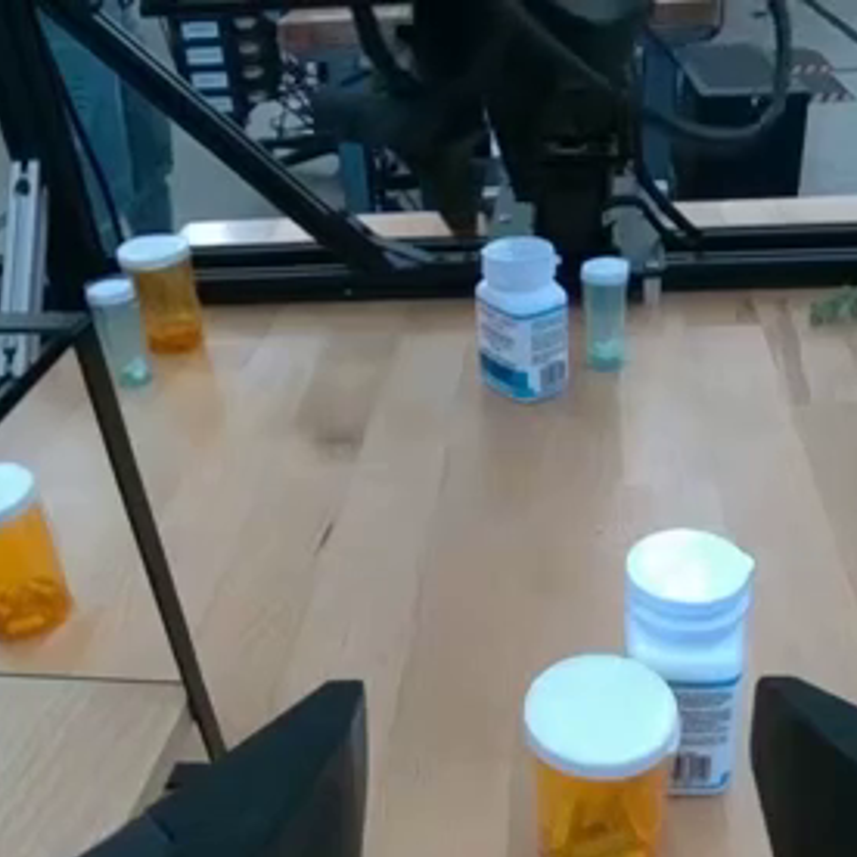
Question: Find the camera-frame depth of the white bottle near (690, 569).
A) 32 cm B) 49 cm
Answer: A)

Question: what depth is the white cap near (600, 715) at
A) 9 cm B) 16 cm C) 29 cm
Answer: C)

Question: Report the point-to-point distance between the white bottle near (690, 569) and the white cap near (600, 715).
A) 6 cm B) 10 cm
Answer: A)

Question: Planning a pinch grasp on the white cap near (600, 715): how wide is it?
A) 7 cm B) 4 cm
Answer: B)

